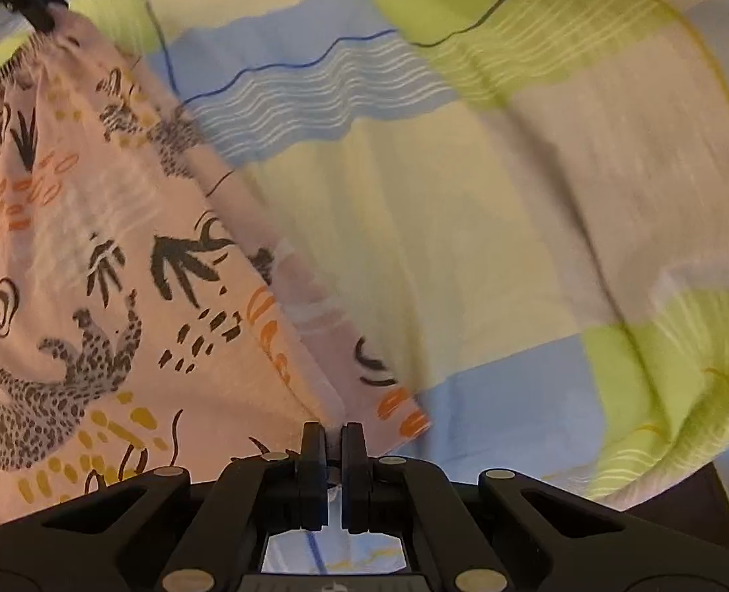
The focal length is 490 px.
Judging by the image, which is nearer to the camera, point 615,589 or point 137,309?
point 615,589

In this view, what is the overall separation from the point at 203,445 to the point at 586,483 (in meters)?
0.194

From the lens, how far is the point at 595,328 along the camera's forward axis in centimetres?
22.4

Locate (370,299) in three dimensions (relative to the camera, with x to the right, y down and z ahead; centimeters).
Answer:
(0.3, 0.2, 22.2)

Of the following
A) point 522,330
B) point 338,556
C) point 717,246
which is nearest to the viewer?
point 717,246

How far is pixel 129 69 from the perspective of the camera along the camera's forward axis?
277 millimetres

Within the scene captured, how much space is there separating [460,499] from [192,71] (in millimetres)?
310

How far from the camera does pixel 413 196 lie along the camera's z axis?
0.796 feet

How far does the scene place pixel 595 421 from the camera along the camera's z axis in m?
0.218

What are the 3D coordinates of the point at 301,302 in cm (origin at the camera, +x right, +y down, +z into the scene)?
(-2.8, 0.3, 21.7)

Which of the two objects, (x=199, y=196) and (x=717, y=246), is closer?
(x=717, y=246)

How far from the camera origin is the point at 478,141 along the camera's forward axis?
0.254m

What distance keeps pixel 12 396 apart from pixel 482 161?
27.2 cm

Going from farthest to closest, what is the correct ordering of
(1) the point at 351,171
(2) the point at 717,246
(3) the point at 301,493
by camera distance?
(1) the point at 351,171, (2) the point at 717,246, (3) the point at 301,493

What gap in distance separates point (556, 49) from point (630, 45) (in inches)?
1.84

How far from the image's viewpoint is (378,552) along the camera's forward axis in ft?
0.656

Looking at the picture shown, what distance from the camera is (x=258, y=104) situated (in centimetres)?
27.1

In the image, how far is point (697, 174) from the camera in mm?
174

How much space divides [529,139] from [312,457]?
8.45 inches

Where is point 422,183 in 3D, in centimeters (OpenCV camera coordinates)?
(3.0, -5.7, 24.5)

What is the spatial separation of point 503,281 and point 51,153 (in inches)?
10.76

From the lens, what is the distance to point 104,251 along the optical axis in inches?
8.80

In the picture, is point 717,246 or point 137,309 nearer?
point 717,246
